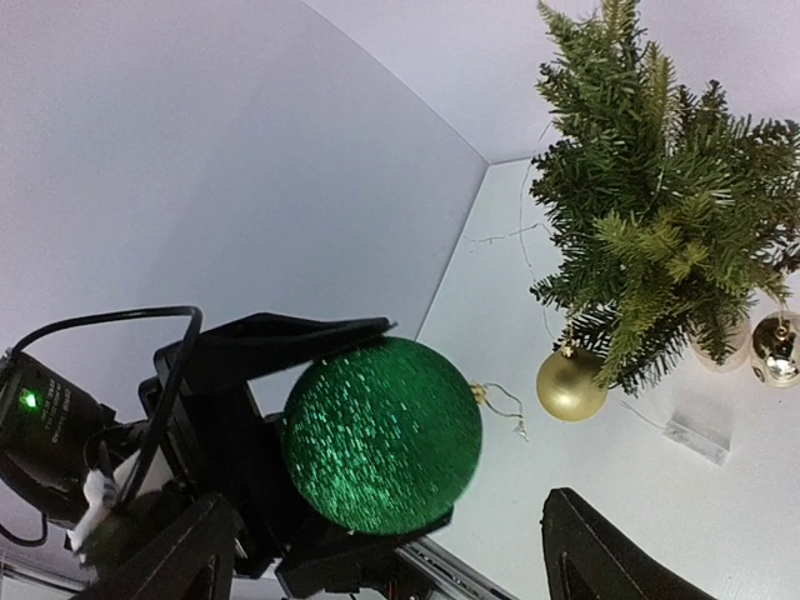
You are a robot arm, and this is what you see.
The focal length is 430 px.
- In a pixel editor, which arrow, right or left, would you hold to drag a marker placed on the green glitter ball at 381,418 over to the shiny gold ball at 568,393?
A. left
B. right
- B
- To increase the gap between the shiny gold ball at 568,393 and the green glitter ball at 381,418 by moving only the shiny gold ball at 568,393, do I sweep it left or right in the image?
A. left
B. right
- B
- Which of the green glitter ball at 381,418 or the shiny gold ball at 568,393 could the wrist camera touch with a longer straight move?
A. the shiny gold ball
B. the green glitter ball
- A
